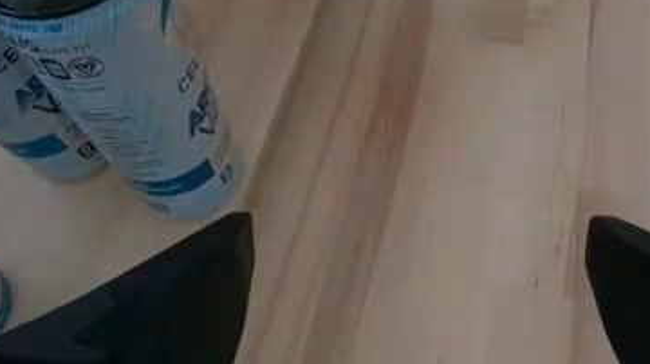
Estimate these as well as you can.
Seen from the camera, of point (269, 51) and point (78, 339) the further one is point (269, 51).
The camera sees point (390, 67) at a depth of 403mm.
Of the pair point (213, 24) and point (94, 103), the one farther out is point (213, 24).
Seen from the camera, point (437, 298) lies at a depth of 329mm.
